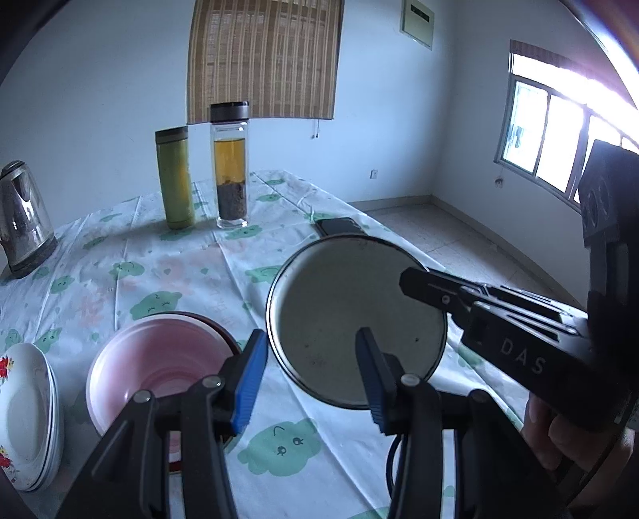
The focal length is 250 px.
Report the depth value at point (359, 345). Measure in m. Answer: ~0.112m
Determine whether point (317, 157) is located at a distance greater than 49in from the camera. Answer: yes
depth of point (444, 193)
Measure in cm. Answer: ~281.6cm
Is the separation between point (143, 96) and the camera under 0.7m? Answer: no
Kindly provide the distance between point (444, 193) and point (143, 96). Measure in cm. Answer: ~340.4cm
